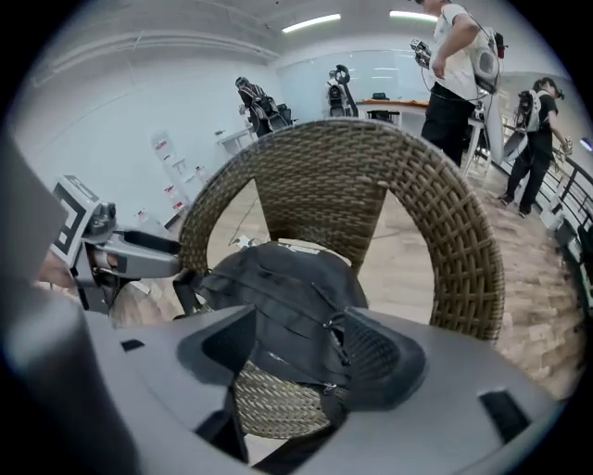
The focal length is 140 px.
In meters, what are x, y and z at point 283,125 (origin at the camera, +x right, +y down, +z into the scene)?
(-0.255, -1.789, 1.848)

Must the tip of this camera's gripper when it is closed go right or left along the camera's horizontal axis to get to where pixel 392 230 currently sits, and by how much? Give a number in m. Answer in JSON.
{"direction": "right", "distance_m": 0.668}

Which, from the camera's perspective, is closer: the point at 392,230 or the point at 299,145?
the point at 299,145

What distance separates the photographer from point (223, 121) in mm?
2200

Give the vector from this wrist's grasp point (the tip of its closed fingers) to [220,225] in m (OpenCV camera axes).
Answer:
(-0.823, -0.190, 1.260)

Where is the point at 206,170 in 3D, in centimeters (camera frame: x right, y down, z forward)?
(-162.9, -120.1, 203.8)

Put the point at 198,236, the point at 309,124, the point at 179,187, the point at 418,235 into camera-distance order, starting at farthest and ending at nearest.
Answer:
the point at 179,187 > the point at 418,235 > the point at 198,236 > the point at 309,124

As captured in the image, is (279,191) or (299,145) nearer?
(299,145)

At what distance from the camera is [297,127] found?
0.686ft

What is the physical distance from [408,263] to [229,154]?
3464 mm

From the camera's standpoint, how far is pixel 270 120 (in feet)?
5.44

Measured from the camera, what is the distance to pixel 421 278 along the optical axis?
619mm

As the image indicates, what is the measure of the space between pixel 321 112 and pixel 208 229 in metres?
5.03

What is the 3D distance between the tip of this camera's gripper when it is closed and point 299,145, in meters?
0.25

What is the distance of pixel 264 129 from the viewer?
1.79 metres

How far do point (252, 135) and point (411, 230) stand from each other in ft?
8.72

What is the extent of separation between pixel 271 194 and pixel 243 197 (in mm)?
1607

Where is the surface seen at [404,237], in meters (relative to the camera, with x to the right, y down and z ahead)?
(0.718, -0.012, 0.821)

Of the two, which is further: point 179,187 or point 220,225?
point 179,187

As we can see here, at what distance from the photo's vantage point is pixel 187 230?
11.82 inches

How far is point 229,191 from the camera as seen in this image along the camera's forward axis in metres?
0.30

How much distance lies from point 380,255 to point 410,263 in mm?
187

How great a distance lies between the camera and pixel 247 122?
6.344 feet

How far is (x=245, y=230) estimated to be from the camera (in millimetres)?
1212

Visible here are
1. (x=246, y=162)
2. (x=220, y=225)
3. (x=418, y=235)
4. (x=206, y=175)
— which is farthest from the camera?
(x=206, y=175)

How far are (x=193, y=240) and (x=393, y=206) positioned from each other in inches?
52.24
